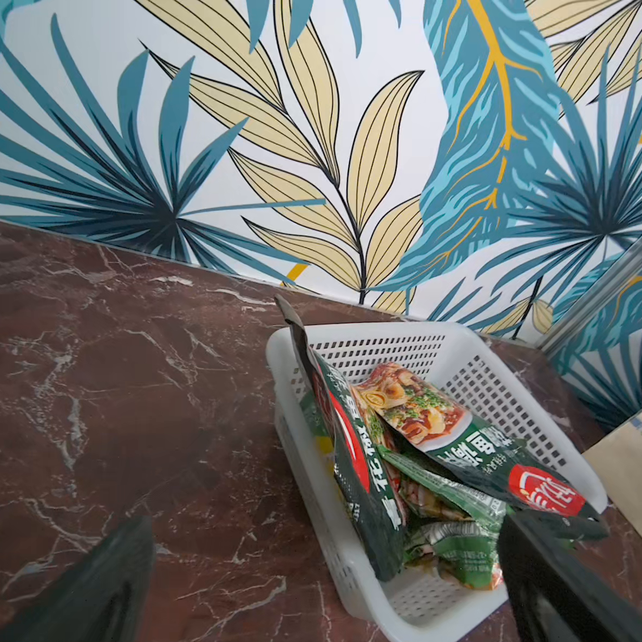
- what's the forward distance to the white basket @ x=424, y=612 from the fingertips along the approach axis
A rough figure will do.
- 8 centimeters.
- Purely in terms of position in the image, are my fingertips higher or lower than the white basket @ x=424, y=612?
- Higher.
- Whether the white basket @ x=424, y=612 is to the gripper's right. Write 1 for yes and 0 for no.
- 1
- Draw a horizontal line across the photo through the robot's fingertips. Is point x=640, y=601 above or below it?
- Below.
